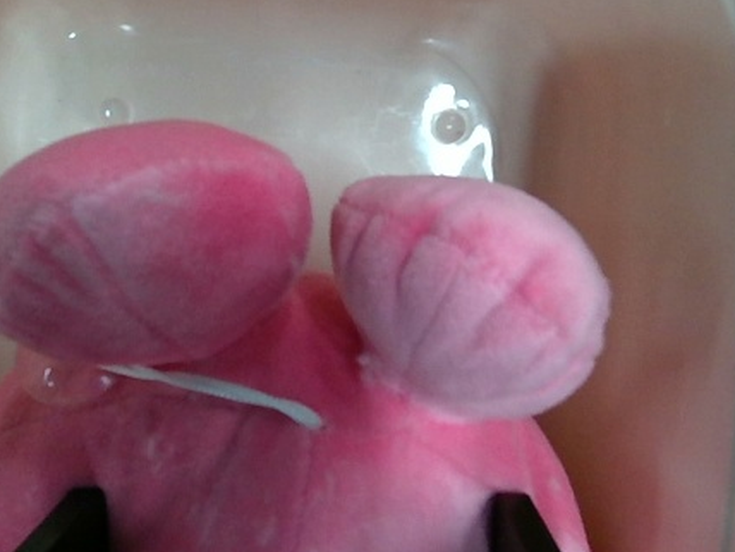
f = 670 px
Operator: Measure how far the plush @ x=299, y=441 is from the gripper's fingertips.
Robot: 28 millimetres from the fingertips.
